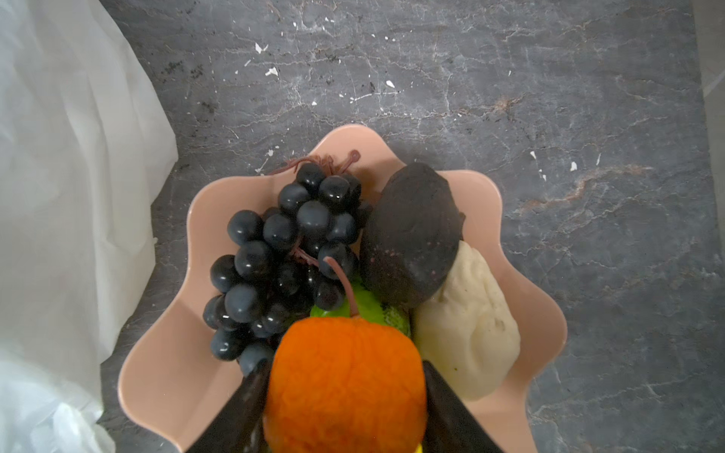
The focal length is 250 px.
[INFO] claw alignment to the black lumpy fruit seen at (411, 233): Right 3.2 cm, up 3.1 cm
[INFO] camera-to-black lumpy fruit seen at (411, 233) distance: 12.0 cm
